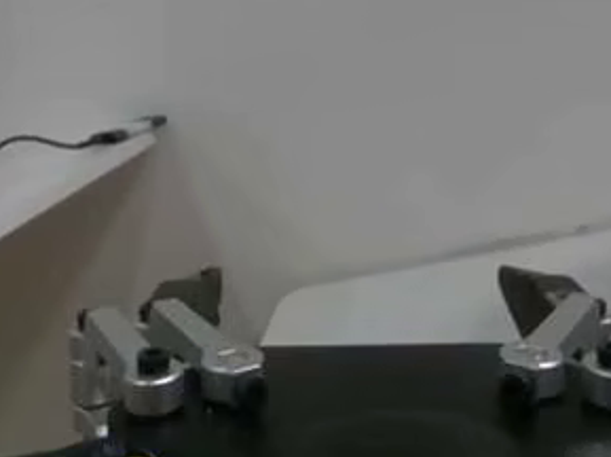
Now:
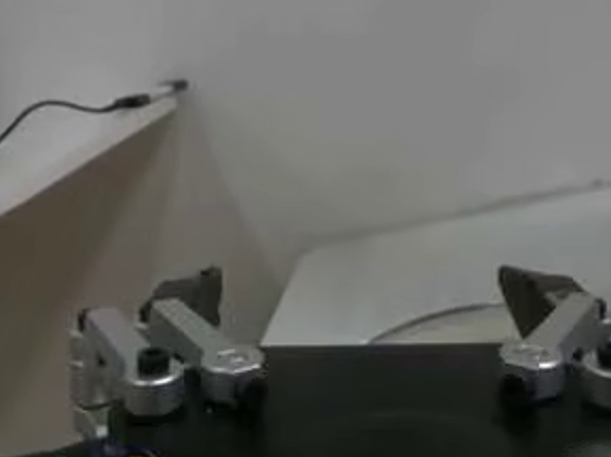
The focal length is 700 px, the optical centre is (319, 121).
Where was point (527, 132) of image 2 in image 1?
[511, 174]
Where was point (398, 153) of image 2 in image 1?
[380, 194]
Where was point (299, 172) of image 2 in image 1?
[278, 212]
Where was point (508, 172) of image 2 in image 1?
[491, 215]
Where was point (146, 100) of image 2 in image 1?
[123, 136]
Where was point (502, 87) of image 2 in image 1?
[485, 129]
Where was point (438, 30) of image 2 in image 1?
[422, 70]
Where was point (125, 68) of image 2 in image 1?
[102, 103]
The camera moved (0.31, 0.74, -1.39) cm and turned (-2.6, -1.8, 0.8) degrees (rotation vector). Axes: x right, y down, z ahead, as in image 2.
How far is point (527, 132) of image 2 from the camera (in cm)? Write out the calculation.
In image 1: (511, 174)
Lens distortion: small
With the camera's turn undone = (511, 174) rotated by (2.6, 1.8, -0.8) degrees = (535, 140)
Parallax in x = 535 − 527 = 8 px, too small to triangulate
Depth ≈ 71.7 cm
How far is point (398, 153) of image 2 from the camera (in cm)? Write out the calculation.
In image 1: (380, 194)
Lens distortion: small
With the camera's turn undone = (380, 194) rotated by (2.6, 1.8, -0.8) degrees = (403, 161)
Parallax in y = 161 − 153 = 8 px, too small to triangulate
Depth ≈ 74.9 cm
